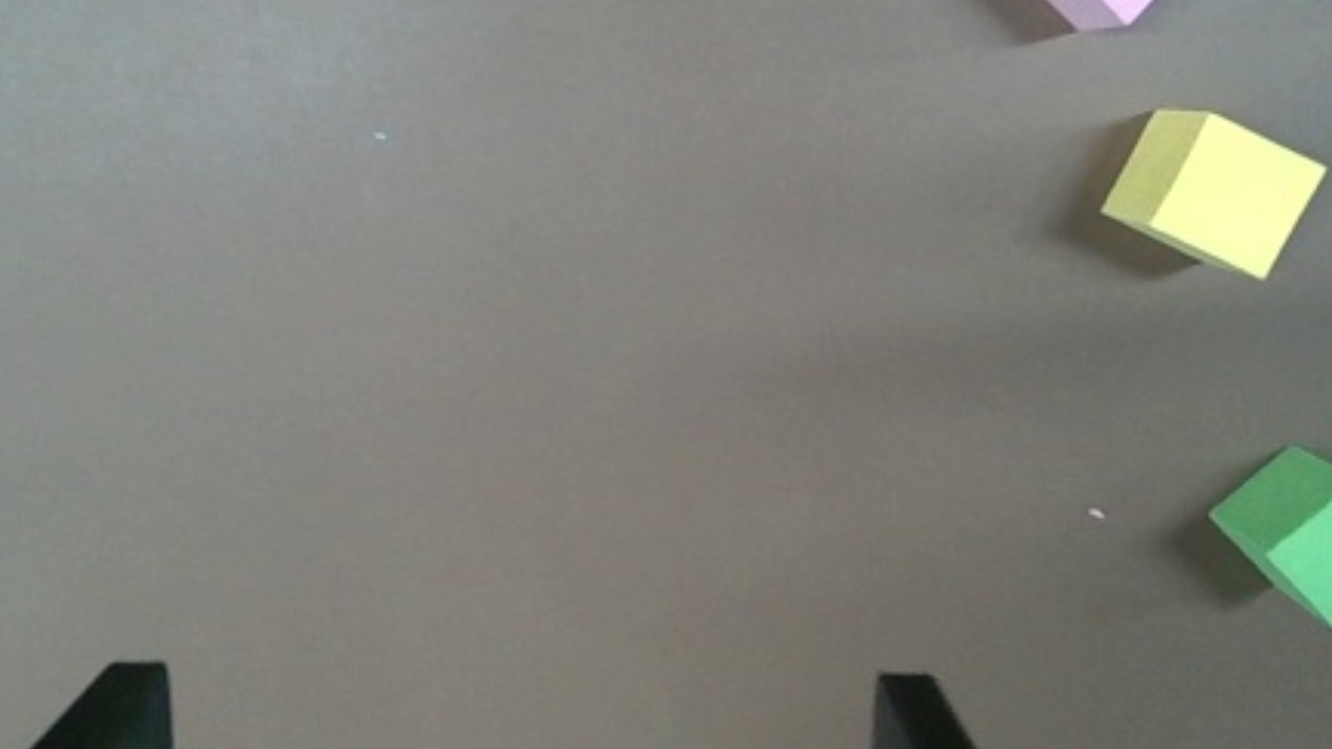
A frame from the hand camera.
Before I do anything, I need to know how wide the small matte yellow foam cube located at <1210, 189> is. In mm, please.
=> 80
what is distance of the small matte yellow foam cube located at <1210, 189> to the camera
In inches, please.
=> 22.1
